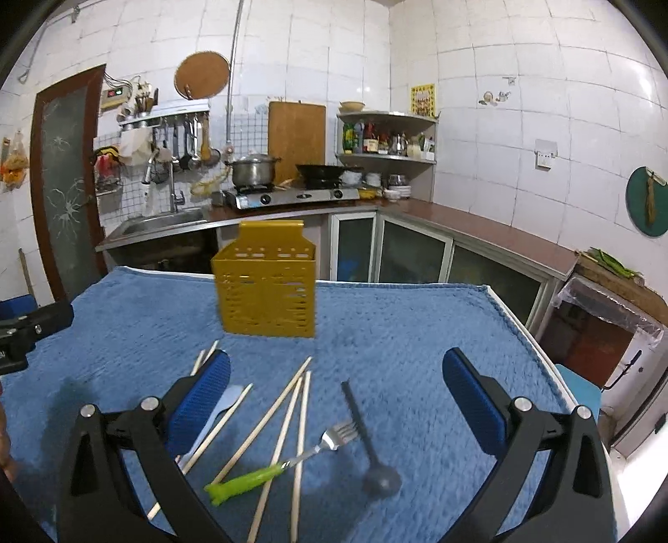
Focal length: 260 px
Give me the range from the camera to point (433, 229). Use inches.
~45.3 inches.
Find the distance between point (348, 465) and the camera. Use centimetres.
~20.6 centimetres.
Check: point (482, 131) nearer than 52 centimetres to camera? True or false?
False.
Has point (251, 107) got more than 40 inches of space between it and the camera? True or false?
True.
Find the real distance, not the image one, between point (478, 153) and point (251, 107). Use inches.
~58.9 inches.
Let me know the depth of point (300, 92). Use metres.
~1.474 metres.
